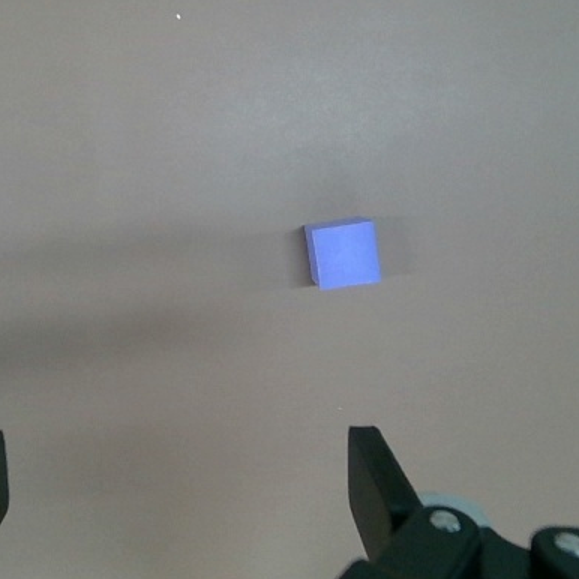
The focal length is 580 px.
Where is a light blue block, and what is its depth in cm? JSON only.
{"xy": [341, 246], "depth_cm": 56.2}
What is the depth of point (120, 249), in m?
0.62
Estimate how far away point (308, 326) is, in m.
0.63
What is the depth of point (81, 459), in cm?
64.8
